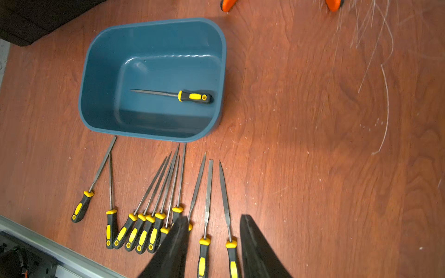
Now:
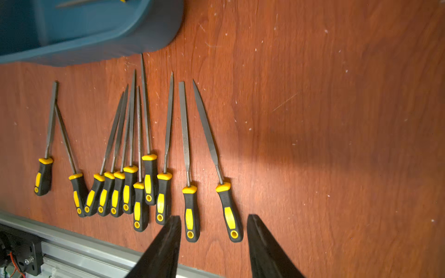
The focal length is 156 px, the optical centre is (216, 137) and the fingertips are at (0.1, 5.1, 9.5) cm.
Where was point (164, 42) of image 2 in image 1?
[204, 134]
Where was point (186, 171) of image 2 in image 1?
[204, 226]
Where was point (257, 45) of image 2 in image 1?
[265, 150]
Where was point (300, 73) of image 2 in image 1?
[291, 174]
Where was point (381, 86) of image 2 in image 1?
[341, 194]
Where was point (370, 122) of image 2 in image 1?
[334, 216]
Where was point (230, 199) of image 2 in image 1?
[235, 255]
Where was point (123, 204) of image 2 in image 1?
[149, 244]
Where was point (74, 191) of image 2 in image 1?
[108, 225]
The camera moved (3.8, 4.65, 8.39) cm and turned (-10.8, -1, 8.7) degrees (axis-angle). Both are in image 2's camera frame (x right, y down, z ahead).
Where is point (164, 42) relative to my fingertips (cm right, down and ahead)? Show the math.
In image 1: (204, 134)
Lens distortion: small, but non-square pixels can throw off triangulation
Estimated depth ≈ 16.4 cm
Right of the camera ≈ -5.4 cm
Down from the camera ≈ -9.3 cm
Offset = (right, down, depth) - fingertips = (-5.4, -9.3, 16.4) - (0.1, 5.1, 9.5) = (-5.5, -14.4, 6.9) cm
Between the fingers? no
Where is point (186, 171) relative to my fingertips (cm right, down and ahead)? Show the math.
In image 1: (204, 226)
Lens distortion: small
Corrected for the turn = (204, 226) rotated by (10.8, 1, -8.7) degrees = (218, 191)
Parallax in x = 218 - 186 = 32 px
Pixels from centre = 218 - 216 = 2 px
Depth = (focal length · move right - pixels from centre · move ahead) / parallax = (156 · 3.8 - 2 · 8.39) / 32 = (592.8 - 16.78) / 32 = 576.02 / 32 = 18.0 cm
Right of the camera ≈ -3.4 cm
Down from the camera ≈ 3.7 cm
Offset = (right, down, depth) - fingertips = (-3.4, 3.7, 18.0) - (0.1, 5.1, 9.5) = (-3.5, -1.4, 8.5) cm
Between the fingers? no
